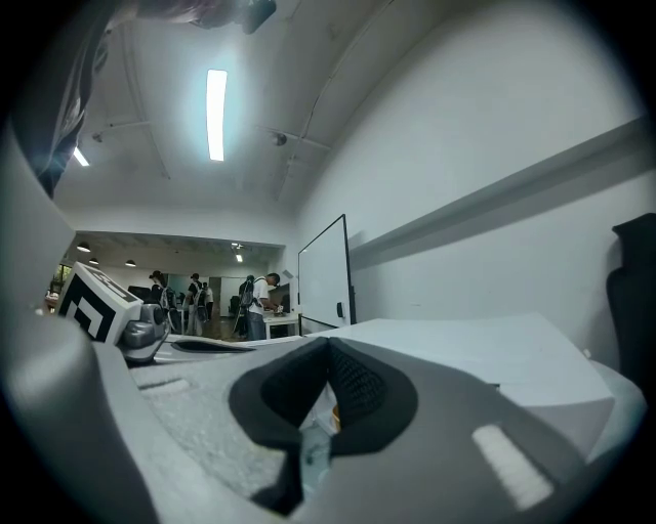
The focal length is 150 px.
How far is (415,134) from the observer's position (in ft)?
2.59

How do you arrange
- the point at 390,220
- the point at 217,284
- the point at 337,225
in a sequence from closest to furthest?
the point at 390,220 < the point at 337,225 < the point at 217,284

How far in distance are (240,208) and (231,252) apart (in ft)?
8.94

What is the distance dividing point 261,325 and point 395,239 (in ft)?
7.77

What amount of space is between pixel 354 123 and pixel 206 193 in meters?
2.91

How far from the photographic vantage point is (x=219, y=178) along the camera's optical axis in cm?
235.8

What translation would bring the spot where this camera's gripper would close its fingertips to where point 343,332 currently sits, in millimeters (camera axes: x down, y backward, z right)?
(120, -253, 43)

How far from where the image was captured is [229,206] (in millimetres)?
2632

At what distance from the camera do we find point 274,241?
2.95m

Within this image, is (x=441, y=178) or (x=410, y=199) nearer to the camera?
(x=441, y=178)

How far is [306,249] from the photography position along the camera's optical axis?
1943 mm

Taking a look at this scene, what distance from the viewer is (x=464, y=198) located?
57.8 cm

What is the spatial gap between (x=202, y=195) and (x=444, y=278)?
12.504ft

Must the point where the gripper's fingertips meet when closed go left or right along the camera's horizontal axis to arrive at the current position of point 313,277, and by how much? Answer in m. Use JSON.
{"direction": "left", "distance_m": 0.171}

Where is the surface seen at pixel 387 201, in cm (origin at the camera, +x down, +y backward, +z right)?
(-43.9, -103.6, 42.3)

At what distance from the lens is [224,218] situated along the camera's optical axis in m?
2.56

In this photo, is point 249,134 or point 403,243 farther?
point 249,134

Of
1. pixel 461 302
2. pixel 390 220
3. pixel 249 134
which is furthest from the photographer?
pixel 249 134

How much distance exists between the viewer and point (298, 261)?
7.245 ft

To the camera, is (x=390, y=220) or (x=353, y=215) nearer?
(x=390, y=220)

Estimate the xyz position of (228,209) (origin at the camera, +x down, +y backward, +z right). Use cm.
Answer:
(-102.4, -261.6, -197.0)

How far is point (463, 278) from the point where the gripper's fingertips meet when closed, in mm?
922

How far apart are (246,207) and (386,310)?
306.3 cm

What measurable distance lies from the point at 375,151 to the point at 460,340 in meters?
1.46

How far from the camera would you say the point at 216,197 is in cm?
253.3

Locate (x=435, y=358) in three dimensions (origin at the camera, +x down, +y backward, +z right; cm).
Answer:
(12.2, -15.2, 13.2)

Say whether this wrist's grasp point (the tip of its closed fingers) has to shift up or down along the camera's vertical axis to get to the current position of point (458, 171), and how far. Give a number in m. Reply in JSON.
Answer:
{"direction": "up", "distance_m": 0.514}
